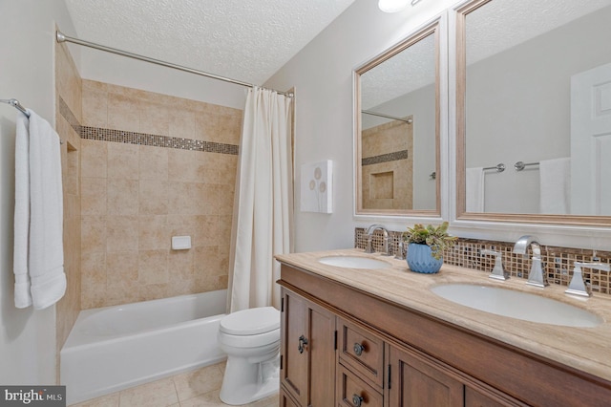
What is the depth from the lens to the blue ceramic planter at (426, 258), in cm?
107.0
